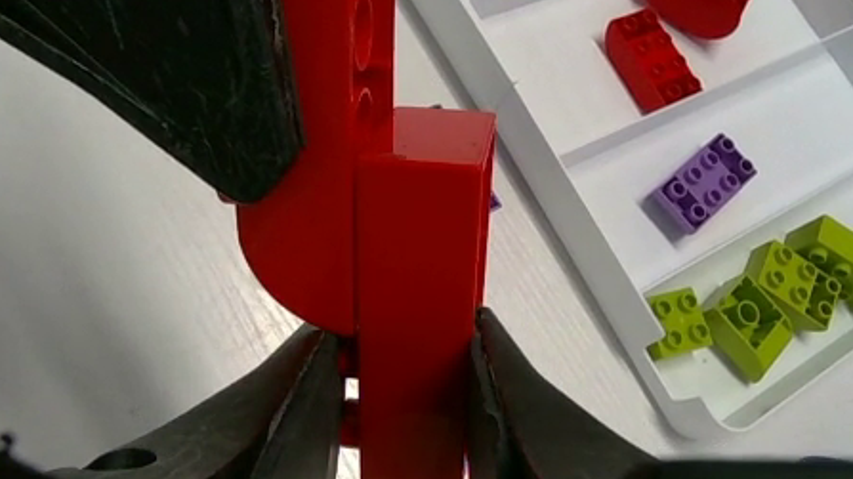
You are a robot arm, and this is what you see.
Query: If you read the photo like a line of English text, does the white tray seen at (x=808, y=88) come after or before the middle?
Result: after
Query: Suppose the planner flips the frame vertically. Which side, right or left, holds the white tray seen at (x=808, y=88)?
Result: right
